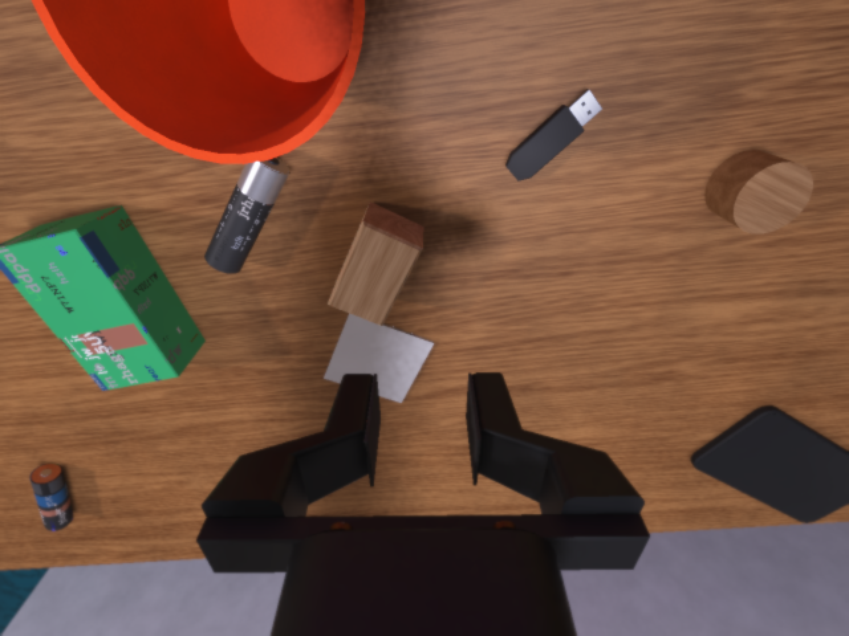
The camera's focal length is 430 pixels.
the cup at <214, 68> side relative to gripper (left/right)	left
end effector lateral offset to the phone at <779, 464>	right 11.4 inches
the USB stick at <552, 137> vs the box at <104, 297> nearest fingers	the USB stick
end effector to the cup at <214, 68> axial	4.1 inches
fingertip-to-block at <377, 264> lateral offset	left 0.9 inches
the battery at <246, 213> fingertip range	6.1 inches
